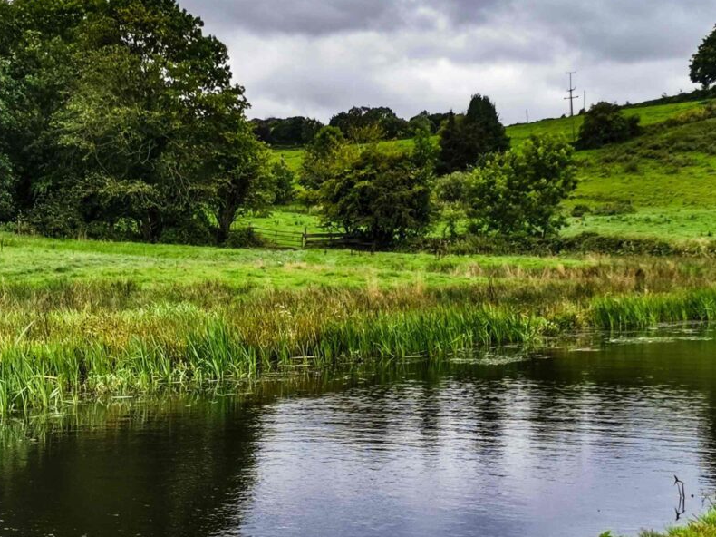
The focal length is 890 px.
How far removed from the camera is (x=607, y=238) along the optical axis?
54290mm

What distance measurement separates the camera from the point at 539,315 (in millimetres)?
27746

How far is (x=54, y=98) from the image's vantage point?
54.3 metres

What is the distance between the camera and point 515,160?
2222 inches

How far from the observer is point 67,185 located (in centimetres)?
5224

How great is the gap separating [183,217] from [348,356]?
33128 mm

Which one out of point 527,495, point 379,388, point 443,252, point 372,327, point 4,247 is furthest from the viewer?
point 443,252

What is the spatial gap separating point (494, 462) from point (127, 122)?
137 feet

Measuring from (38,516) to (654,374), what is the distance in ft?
46.6

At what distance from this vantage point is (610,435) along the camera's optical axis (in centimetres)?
1404

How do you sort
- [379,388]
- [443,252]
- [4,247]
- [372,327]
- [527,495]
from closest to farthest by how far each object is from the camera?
[527,495], [379,388], [372,327], [4,247], [443,252]

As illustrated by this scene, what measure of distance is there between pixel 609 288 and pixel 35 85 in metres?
36.5

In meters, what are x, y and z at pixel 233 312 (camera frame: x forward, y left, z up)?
(22.33, 3.10, -1.10)

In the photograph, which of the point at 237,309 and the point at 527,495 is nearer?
the point at 527,495

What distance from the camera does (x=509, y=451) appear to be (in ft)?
43.0

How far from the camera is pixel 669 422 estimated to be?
49.1ft

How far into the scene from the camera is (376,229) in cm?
5278

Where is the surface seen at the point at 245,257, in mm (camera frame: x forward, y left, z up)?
(40989, 5146, 514)

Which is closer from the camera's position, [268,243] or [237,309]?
[237,309]

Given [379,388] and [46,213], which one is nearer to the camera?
[379,388]

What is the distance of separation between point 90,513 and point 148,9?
4713 centimetres

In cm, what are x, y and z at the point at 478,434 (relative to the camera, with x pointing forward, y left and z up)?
(1421, -192, -266)

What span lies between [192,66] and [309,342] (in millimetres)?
34917
